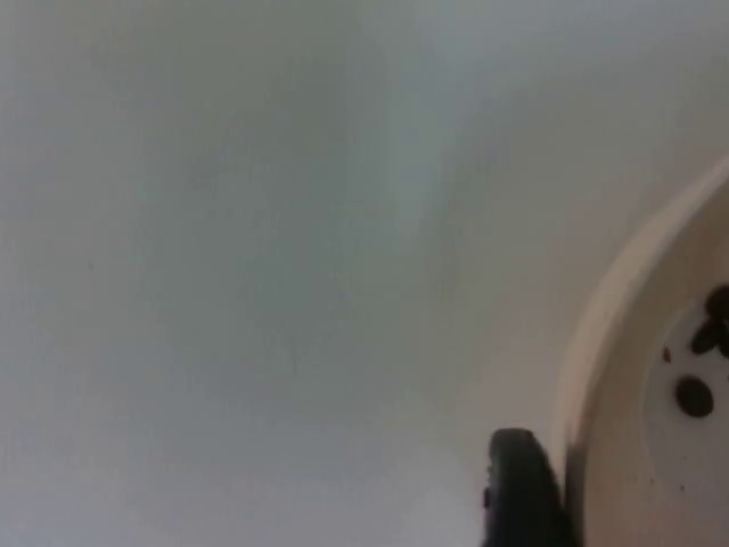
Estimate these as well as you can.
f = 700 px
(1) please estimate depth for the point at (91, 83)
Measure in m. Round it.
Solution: 0.17 meters
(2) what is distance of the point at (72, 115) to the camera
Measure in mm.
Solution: 171 millimeters
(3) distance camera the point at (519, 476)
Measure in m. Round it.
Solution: 0.10 meters
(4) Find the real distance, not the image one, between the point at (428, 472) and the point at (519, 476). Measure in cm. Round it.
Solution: 8 centimeters
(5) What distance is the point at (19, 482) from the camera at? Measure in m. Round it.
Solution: 0.17 meters
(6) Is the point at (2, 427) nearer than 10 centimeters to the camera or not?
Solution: no
